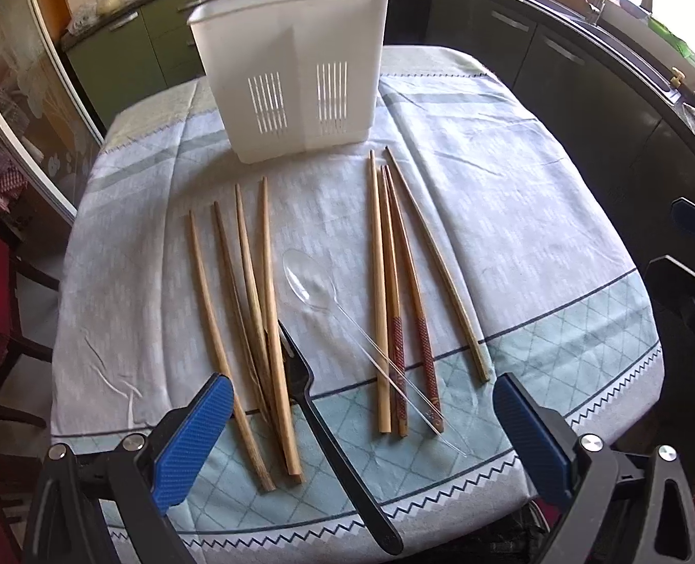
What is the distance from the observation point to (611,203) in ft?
2.047

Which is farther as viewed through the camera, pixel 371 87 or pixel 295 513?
pixel 371 87

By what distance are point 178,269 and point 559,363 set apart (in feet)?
1.047

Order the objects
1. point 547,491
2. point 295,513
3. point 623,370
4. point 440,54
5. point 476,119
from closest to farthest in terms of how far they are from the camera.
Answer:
point 547,491 → point 295,513 → point 623,370 → point 476,119 → point 440,54

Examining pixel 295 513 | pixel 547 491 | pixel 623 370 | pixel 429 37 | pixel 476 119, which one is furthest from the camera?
pixel 429 37

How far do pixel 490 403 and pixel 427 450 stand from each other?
0.055m

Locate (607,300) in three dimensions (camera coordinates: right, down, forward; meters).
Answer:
(0.247, 0.016, 0.223)

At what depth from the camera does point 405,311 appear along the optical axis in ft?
0.726

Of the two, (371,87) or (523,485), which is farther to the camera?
(371,87)

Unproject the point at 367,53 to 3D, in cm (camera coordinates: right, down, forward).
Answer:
(1.3, -17.7, 19.7)

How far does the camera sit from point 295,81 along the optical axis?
0.209 m

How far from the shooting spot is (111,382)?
195 mm

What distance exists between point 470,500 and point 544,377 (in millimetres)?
107

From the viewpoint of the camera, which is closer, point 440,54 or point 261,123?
point 261,123

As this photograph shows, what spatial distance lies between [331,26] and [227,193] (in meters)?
0.170

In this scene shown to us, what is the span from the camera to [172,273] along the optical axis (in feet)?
0.770

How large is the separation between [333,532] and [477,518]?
9.9 centimetres

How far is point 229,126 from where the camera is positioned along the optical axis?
23.3 cm

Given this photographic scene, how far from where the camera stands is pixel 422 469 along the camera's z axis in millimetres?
176

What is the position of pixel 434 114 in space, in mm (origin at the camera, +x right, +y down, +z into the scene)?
(98, -194, 316)

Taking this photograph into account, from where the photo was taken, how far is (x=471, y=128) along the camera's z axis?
30.8 cm

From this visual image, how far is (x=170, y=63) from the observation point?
1117mm

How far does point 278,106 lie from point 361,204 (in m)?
0.111
